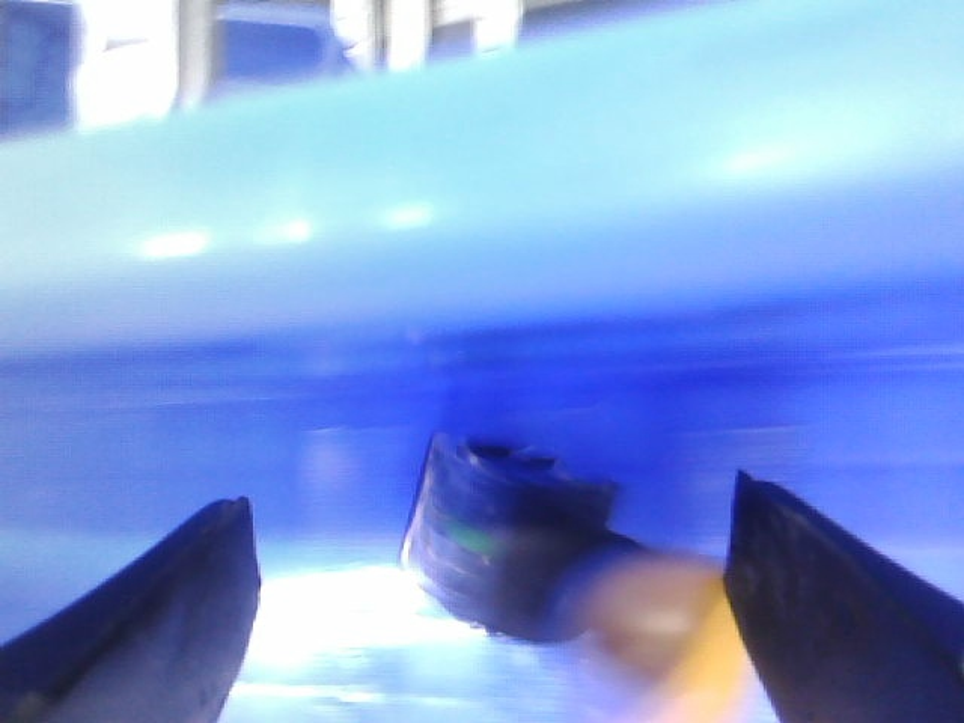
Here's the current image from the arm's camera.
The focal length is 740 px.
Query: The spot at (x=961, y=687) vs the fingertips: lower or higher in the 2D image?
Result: In the 2D image, the spot at (x=961, y=687) appears lower than the fingertips.
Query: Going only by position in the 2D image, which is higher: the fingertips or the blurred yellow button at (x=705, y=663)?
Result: The fingertips are higher in the 2D image.
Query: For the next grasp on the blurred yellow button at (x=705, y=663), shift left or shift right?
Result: Hmm, right.
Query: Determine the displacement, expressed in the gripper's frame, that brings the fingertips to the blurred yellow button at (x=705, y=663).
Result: Go 1.7 inches to the right, 1.7 inches down and 0.8 inches forward.
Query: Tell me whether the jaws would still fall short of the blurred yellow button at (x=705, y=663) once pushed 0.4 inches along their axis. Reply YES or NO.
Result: YES
